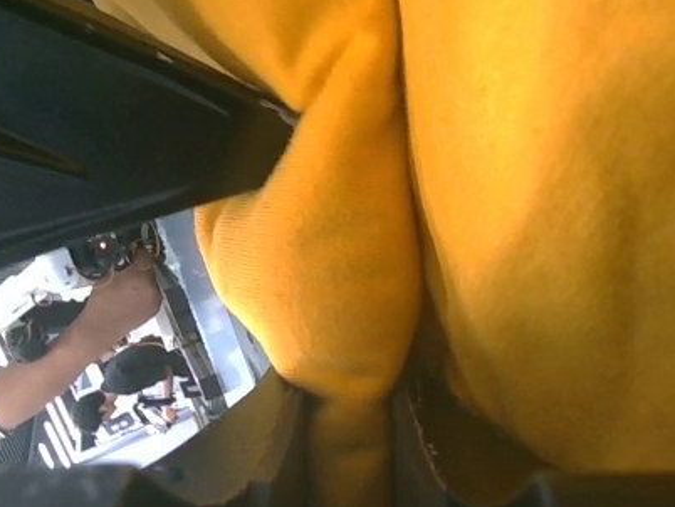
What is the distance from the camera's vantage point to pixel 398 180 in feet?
0.335

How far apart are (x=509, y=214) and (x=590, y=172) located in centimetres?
1.4

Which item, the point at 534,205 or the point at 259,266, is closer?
the point at 534,205

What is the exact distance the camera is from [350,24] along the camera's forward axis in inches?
3.72

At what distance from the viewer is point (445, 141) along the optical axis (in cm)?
8.8

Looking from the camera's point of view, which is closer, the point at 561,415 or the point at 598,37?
the point at 598,37

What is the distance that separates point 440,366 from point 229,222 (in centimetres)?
4.4

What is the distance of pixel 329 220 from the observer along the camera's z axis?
9.9 centimetres

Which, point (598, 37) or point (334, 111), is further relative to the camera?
point (334, 111)

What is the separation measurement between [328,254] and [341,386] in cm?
2.2

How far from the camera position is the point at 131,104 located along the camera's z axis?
0.103 metres

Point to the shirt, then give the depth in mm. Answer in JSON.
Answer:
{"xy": [623, 111], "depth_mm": 60}

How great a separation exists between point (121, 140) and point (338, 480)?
6.5cm

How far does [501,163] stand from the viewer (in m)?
0.079

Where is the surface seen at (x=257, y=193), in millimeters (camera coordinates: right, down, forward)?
(-13, -10, 108)

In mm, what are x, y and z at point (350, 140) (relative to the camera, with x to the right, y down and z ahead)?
(2, -17, 97)

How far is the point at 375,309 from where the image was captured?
0.102 meters

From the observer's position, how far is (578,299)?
0.074m
